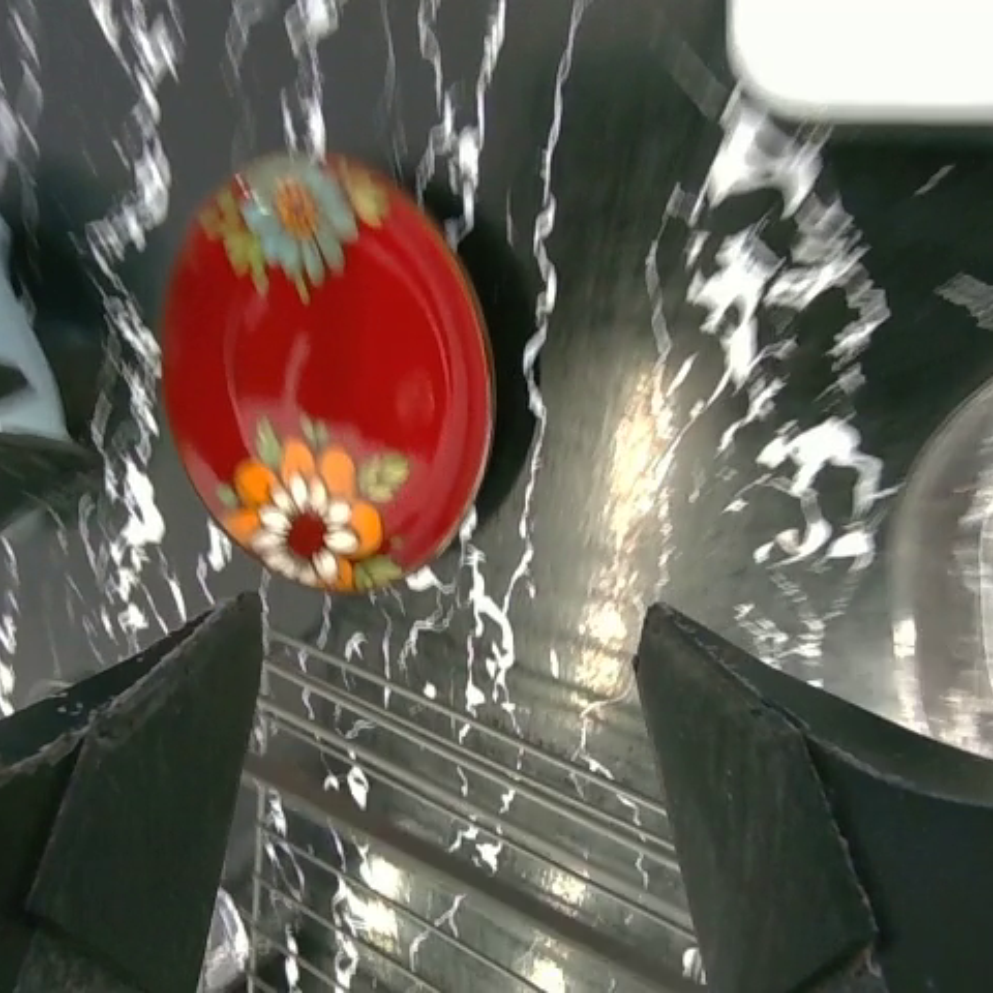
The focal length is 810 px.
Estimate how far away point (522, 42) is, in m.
0.25
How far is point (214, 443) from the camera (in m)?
0.34
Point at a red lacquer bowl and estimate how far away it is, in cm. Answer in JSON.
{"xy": [323, 373], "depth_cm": 30.9}
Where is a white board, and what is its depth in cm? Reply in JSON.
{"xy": [909, 52], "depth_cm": 17.3}
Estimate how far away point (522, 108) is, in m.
0.25
